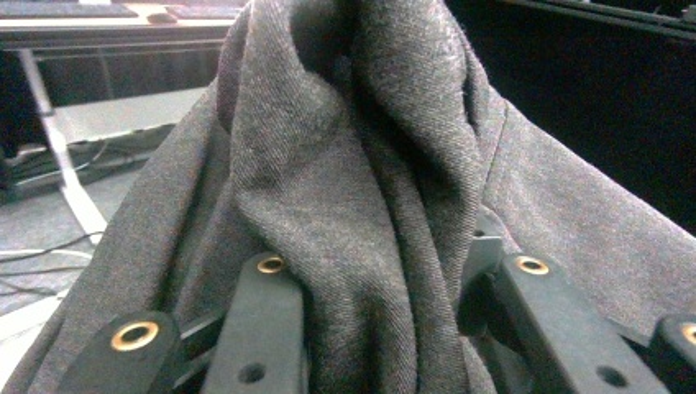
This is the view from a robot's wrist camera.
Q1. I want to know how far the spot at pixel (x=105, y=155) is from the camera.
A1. ~168.6 centimetres.

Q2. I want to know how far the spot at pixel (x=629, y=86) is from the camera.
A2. ~101.0 centimetres.

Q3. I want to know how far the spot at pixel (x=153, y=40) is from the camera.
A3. ~122.8 centimetres.

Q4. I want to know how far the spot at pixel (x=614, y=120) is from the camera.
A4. ~105.5 centimetres.

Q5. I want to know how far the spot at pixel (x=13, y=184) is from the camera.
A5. ~142.3 centimetres.

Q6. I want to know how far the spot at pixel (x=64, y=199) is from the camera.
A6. ~146.4 centimetres.

